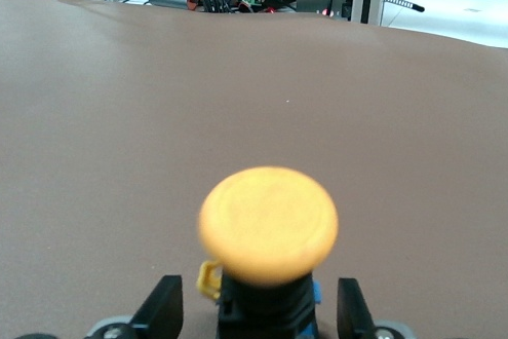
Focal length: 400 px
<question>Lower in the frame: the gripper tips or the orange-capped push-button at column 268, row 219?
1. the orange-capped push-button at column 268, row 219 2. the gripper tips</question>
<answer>2.</answer>
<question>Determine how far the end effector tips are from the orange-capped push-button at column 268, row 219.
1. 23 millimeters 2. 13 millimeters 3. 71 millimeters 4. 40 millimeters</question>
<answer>3.</answer>
